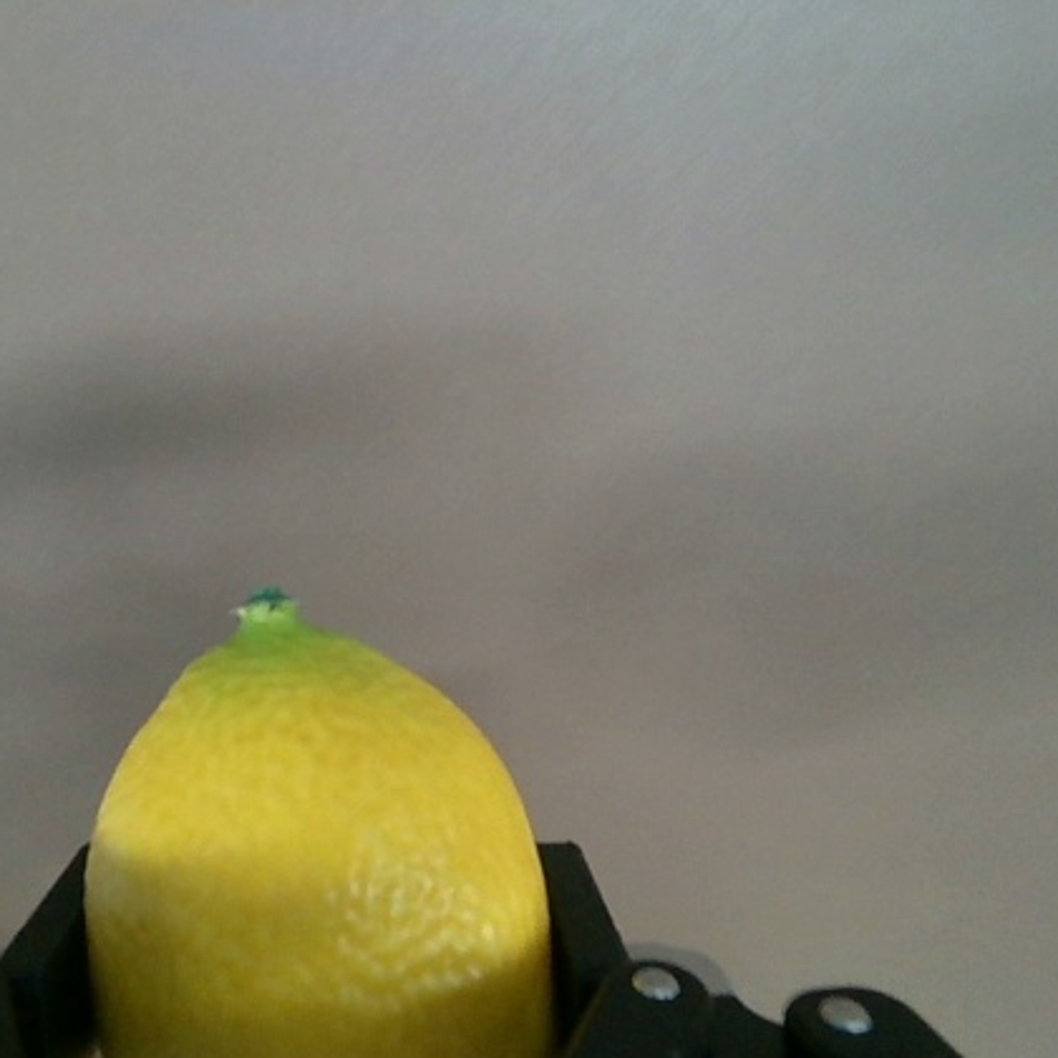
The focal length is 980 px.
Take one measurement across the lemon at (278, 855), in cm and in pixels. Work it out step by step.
Real size ≈ 6.2 cm
Opposite edges: (89, 855), (535, 855)
Size in the image = 535 − 89 = 446 px
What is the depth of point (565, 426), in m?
0.239
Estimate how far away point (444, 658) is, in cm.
26.3
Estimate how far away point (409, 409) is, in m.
0.240
